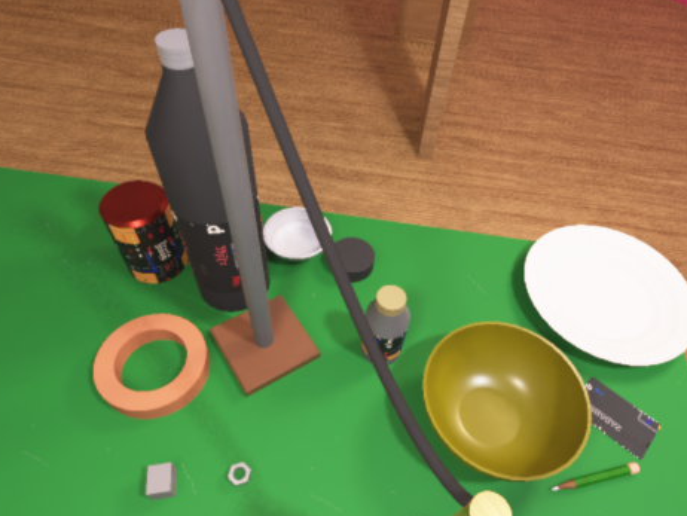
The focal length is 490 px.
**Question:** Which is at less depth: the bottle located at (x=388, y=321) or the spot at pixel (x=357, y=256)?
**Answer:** The bottle located at (x=388, y=321) is in front.

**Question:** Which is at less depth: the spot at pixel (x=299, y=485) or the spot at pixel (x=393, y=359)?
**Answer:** The spot at pixel (x=299, y=485) is in front.

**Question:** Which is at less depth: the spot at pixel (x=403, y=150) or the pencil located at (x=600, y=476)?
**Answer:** The pencil located at (x=600, y=476) is in front.

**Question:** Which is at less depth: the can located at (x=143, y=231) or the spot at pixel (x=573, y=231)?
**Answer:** The can located at (x=143, y=231) is in front.

